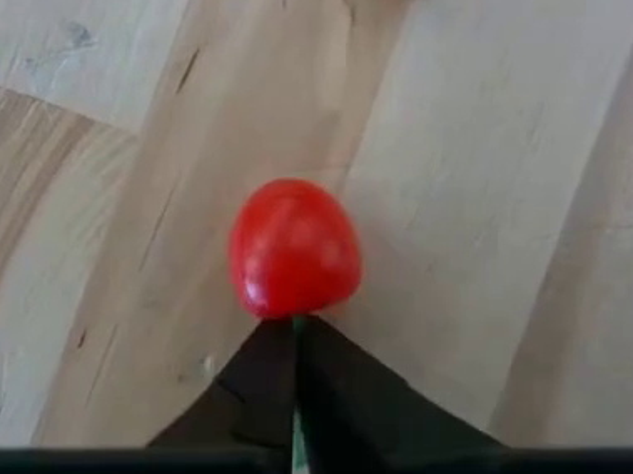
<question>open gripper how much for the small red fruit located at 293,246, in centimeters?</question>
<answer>roughly 2.4 centimeters</answer>
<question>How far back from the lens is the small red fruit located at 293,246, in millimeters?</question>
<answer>98 millimeters or so.</answer>
